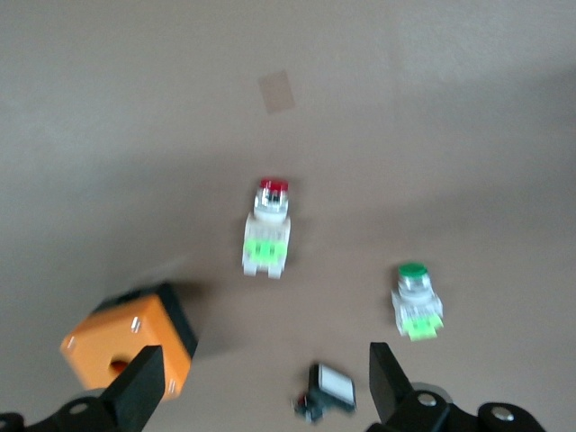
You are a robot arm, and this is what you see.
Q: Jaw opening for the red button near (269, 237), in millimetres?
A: 36 millimetres
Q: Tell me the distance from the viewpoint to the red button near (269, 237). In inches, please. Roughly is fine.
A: 11 inches
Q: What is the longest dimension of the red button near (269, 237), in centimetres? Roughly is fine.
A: 8 centimetres
